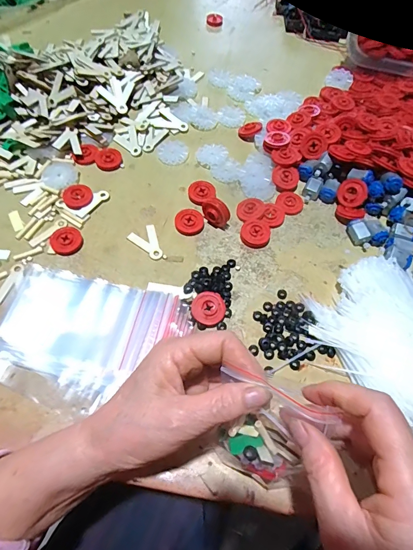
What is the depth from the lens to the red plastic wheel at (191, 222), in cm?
39.4
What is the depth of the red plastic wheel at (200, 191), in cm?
41.9
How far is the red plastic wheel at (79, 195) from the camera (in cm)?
39.9
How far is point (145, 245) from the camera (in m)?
0.38
